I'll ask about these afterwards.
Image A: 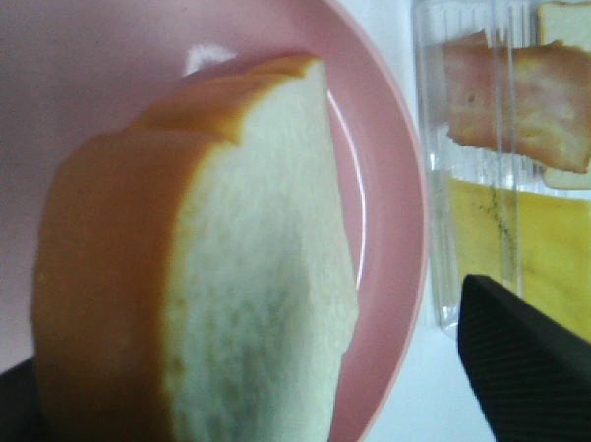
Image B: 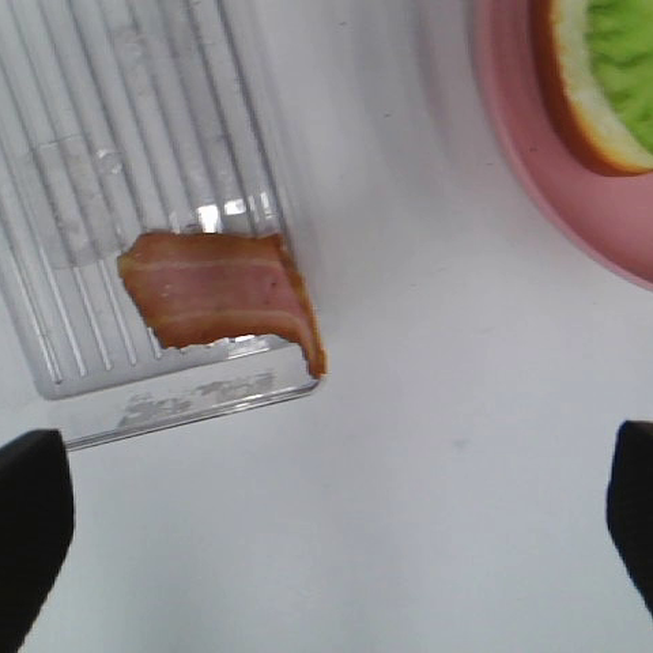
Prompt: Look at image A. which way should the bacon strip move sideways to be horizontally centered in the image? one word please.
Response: left

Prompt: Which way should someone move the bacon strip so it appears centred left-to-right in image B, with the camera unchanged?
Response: right

